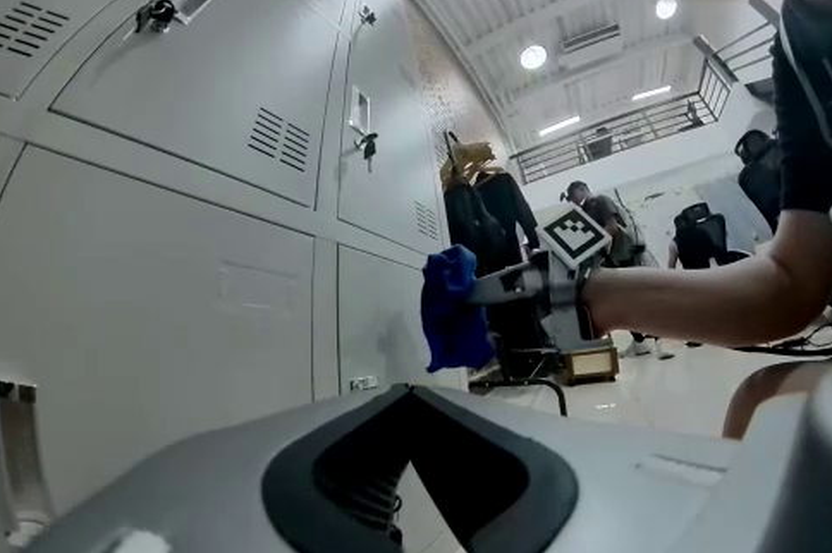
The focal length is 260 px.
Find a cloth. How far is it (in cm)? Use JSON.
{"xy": [449, 308], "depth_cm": 29.4}
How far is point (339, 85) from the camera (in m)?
0.362
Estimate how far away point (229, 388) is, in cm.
15.7
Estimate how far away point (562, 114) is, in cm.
393.4
